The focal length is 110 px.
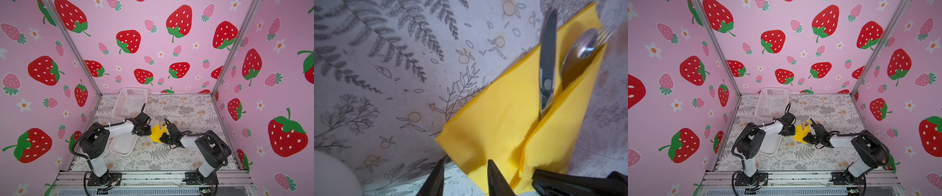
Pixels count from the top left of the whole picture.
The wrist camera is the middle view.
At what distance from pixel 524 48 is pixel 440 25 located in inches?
2.92

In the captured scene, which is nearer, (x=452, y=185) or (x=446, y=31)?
(x=446, y=31)

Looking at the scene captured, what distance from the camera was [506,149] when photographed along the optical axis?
0.365ft

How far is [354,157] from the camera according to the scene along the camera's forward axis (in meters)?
0.076

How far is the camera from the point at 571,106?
0.377 ft

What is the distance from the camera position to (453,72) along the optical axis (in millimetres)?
84

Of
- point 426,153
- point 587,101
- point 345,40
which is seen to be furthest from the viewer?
point 587,101

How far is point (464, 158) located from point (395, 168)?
0.056m

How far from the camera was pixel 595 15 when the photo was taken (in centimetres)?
11.3

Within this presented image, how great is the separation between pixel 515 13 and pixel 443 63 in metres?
0.070

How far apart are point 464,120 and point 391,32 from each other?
73 mm

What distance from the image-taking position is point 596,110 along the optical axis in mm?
156

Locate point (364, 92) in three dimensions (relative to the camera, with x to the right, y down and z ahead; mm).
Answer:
(-65, -6, 70)

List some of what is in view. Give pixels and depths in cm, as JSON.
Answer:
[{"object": "utensils", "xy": [547, 67], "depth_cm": 10.5}]

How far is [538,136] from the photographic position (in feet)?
0.383

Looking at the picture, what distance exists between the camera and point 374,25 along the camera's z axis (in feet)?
0.212

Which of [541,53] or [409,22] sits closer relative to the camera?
[409,22]

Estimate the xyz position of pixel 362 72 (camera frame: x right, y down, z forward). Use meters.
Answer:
(-0.064, -0.018, 0.068)
